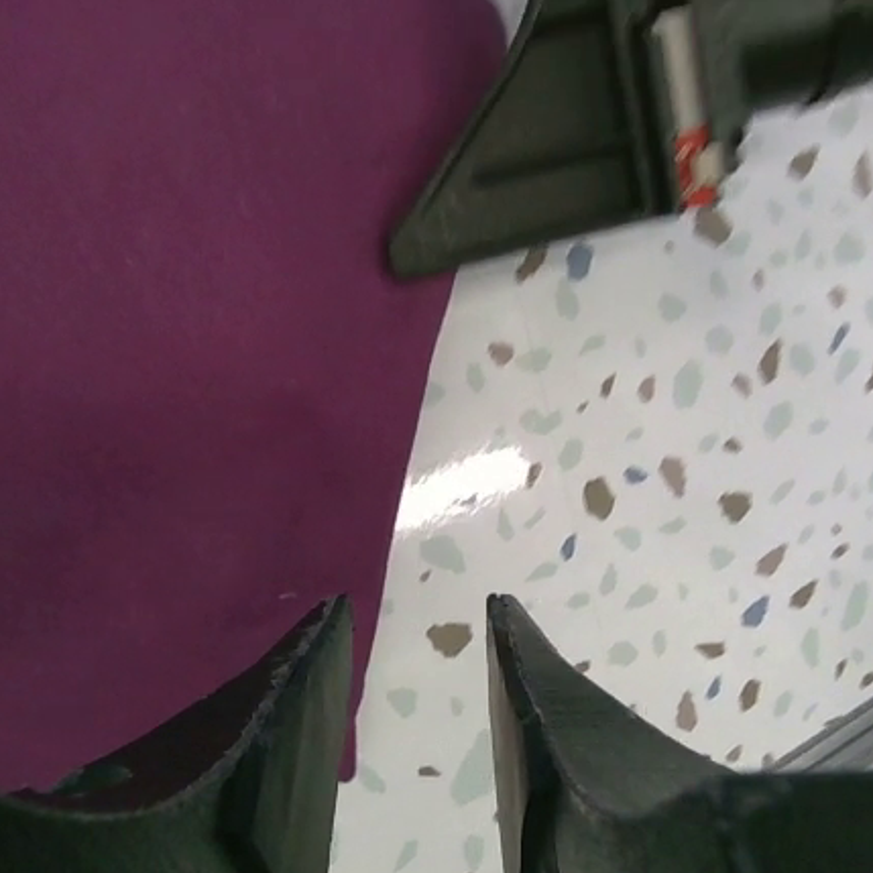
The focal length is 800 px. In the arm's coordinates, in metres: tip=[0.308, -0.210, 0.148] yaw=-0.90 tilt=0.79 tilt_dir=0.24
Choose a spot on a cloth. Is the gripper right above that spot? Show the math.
Cloth: at (114, 357)
Spot straight below the gripper: (285, 495)
Offset right in the image ≈ -0.050 m
Offset up in the image ≈ 0.046 m
Image right, in the arm's axes = (cos(yaw), sin(yaw)) = (cos(-0.90), sin(-0.90)) = (0.622, -0.783)
Image up, in the arm's axes = (-sin(yaw), cos(yaw)) = (0.783, 0.622)
Move = offset right · image right + offset up · image up = -0.050 · (0.622, -0.783) + 0.046 · (0.783, 0.622) = (0.005, 0.068) m
New position = tip + move = (0.308, -0.210) + (0.005, 0.068) = (0.313, -0.142) m
Length of the move = √(0.005² + 0.068²) = 0.068 m
Lined up (within 0.02 m)? 0.068 ≥ 0.02, so no
